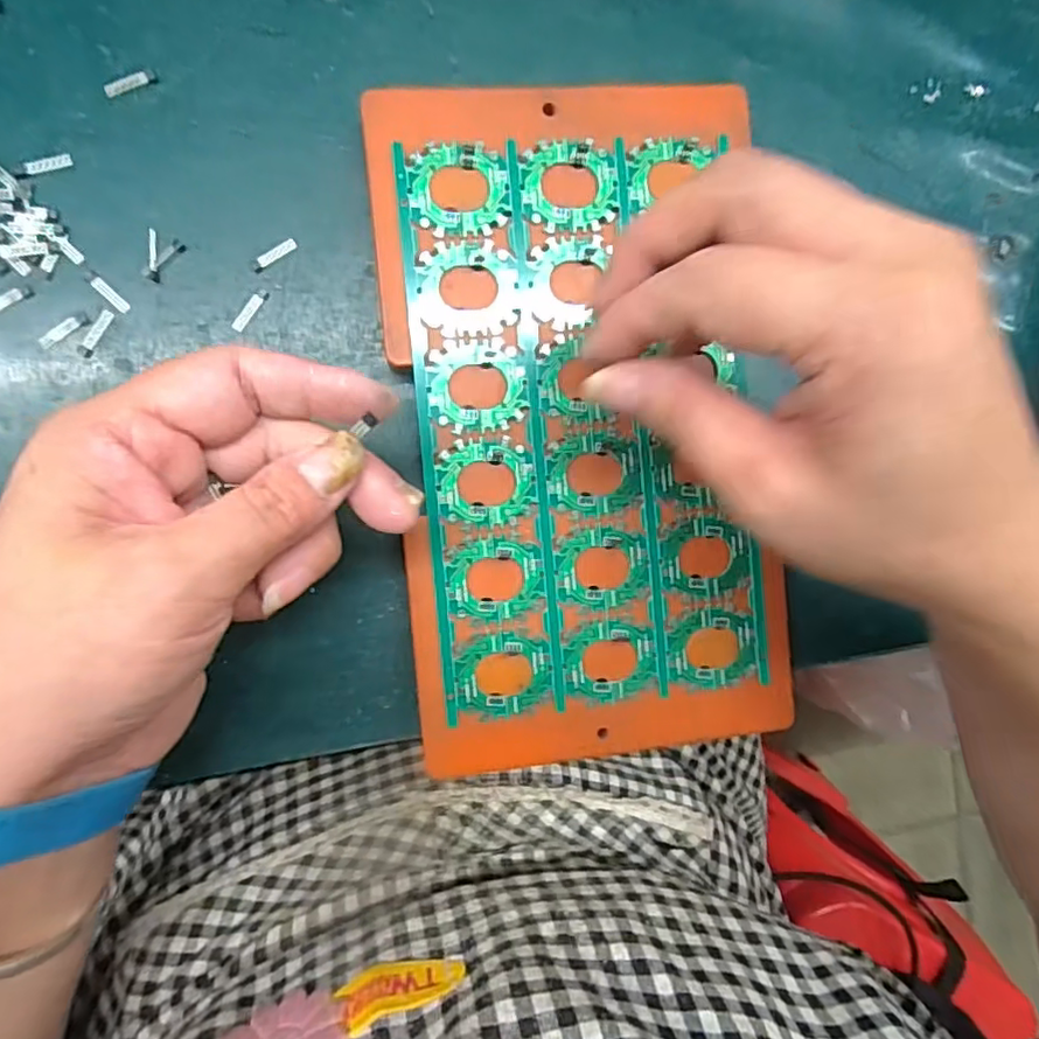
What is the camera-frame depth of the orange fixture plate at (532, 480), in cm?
24.7
